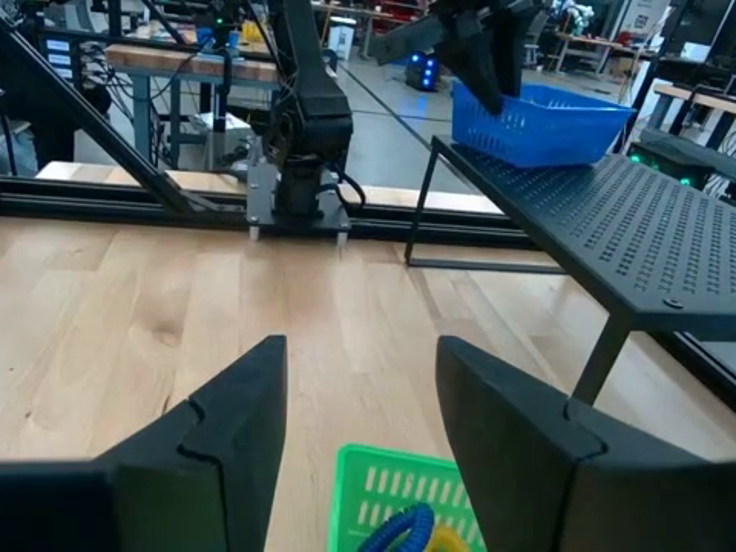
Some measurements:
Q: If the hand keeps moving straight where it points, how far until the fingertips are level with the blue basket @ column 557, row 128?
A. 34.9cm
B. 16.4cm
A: A
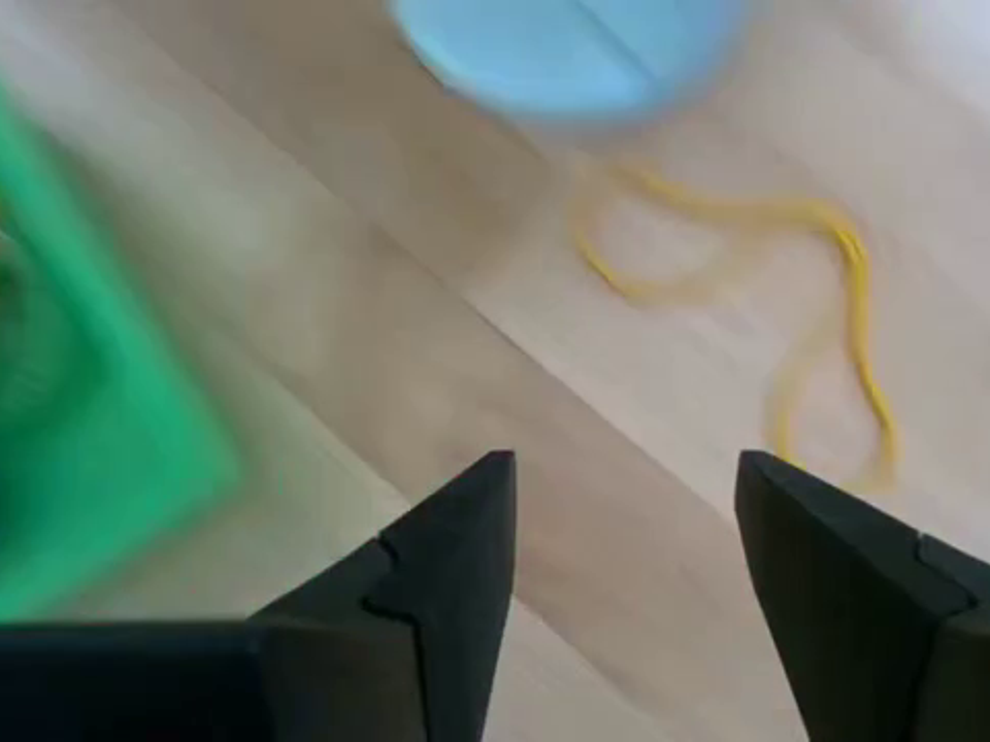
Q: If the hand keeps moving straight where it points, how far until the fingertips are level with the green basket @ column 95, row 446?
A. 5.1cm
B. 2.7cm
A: A
